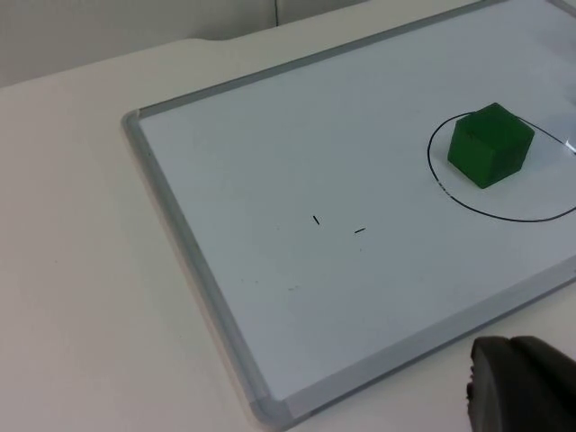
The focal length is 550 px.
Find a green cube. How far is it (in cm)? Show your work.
Location: (489, 143)
Edge pixels: (465, 175), (512, 114)
Span in pixels = √((512 - 465)² + (175 - 114)²) = 77 px
True span ≈ 6.7 cm
Depth = focal length · true span / span in pixels = 550 · 6.7 / 77 = 47.9 cm
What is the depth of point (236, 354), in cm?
42.0
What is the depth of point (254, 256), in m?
0.481
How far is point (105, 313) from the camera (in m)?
0.450
